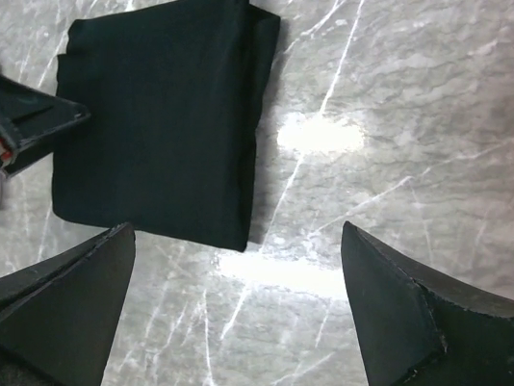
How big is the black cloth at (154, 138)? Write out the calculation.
True size ≈ 21.9 cm
Opposite edges: (141, 229), (175, 1)
Apparent size = √((175 - 141)² + (229 - 1)²) = 231 px
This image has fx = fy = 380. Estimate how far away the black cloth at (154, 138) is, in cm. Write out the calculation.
Distance = focal length × true size / apparent size = 380 × 21.9 / 231 = 36.0 cm
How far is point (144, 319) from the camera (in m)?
0.405
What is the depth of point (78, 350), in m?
0.102
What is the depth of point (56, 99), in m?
0.363
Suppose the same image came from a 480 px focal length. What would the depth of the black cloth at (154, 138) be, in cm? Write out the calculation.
Distance = focal length × true size / apparent size = 480 × 21.9 / 231 = 45.5 cm
